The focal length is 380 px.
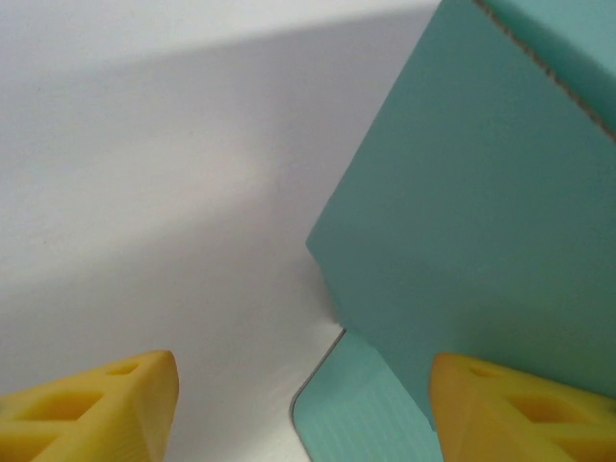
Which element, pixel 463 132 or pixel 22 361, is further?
pixel 22 361

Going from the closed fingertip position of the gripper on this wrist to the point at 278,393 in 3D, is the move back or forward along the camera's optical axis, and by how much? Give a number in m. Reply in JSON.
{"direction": "forward", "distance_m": 0.047}

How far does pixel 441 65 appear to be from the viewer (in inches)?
2.79

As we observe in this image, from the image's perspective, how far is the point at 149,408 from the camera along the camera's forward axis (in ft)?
0.26

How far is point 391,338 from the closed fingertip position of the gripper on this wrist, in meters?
0.04

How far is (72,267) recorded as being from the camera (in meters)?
0.13

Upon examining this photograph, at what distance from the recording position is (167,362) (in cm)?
8.7

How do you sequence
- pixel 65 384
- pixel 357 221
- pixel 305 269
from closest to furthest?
pixel 65 384 < pixel 357 221 < pixel 305 269

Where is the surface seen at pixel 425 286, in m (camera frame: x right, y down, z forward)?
(0.031, 0.014, 0.098)

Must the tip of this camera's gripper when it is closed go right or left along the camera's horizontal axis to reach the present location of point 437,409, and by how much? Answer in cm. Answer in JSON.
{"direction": "right", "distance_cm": 3.0}

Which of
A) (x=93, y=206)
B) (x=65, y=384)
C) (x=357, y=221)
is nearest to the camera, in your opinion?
(x=65, y=384)

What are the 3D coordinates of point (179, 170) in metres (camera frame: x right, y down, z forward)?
(-0.052, -0.025, 0.154)

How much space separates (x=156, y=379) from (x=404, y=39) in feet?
0.78

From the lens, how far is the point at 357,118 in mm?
199

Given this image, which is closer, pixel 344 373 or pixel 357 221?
pixel 357 221

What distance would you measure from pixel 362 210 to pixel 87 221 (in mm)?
99

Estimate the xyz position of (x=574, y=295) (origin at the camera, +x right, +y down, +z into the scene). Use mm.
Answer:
(47, 11, 66)

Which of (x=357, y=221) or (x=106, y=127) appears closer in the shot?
(x=357, y=221)

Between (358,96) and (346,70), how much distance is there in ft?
0.06

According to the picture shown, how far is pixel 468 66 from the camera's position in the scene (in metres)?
0.07

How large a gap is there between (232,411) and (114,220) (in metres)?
0.08

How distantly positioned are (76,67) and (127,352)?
0.12 meters

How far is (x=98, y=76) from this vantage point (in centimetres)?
15.5

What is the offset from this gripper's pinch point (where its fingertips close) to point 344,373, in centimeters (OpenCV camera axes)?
(1.4, 2.2, 5.7)

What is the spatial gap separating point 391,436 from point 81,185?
153 mm

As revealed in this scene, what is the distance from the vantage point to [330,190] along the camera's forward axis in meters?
0.18

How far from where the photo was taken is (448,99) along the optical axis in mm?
72
